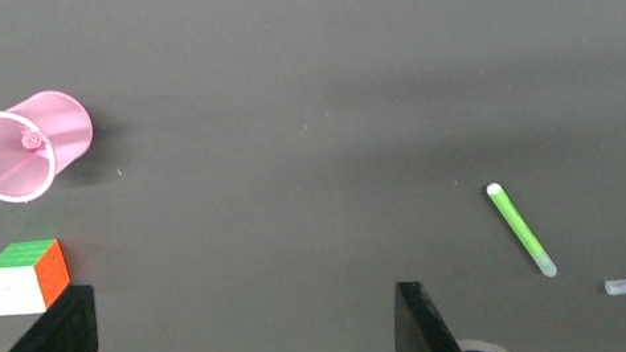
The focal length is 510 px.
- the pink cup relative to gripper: Left 0.205 metres, up 0.021 metres, forward 0.318 metres
